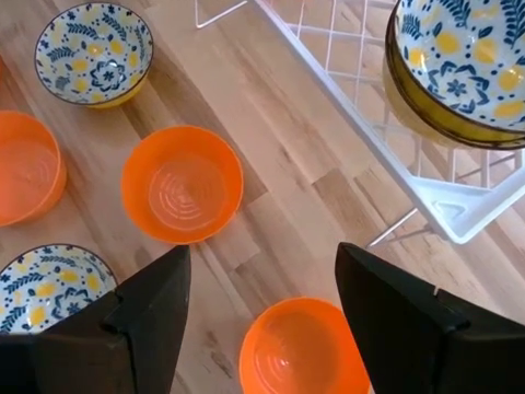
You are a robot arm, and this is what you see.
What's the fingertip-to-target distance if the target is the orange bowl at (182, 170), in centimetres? About 29.9 centimeters
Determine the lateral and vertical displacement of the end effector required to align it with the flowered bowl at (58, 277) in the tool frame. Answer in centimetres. Left 18.9 centimeters; down 14.3 centimeters
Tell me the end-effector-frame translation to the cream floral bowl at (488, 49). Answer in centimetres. Right 16.1 centimeters; up 6.7 centimeters; forward 16.4 centimeters
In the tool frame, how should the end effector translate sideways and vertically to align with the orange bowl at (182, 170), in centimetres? Left 7.0 centimeters; down 5.4 centimeters
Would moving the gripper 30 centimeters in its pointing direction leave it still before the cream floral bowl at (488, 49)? No
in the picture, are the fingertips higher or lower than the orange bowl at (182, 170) Lower
